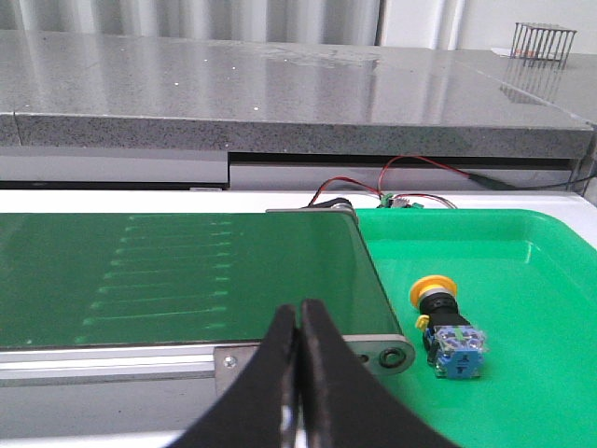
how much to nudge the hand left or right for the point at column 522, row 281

Right by 206 mm

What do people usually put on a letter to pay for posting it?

A postage stamp

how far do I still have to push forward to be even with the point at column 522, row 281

Approx. 285 mm

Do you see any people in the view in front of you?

No

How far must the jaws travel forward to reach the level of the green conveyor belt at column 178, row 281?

Approx. 170 mm

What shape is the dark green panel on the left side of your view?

Roughly rectangular

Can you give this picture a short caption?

Small object on a green surface

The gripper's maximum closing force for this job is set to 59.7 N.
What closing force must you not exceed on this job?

I must not exceed 59.7 N.

